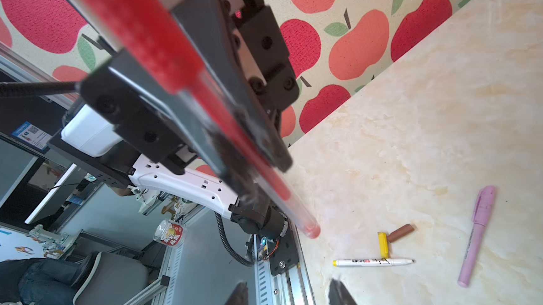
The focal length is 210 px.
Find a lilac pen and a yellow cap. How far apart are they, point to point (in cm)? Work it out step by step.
Lilac pen: pixel (483, 210), depth ~ 28.9 cm
Yellow cap: pixel (380, 234), depth ~ 35.5 cm
Offset in the image plane ~ 12.1 cm
Depth offset = 35.5 - 28.9 = 6.6 cm
Straight-line distance = sqrt(offset in the image plane**2 + depth offset**2) = sqrt(12.1**2 + 6.6**2) = 13.8 cm
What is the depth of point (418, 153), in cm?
40.1
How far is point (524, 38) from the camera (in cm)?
39.0
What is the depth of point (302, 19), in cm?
53.7
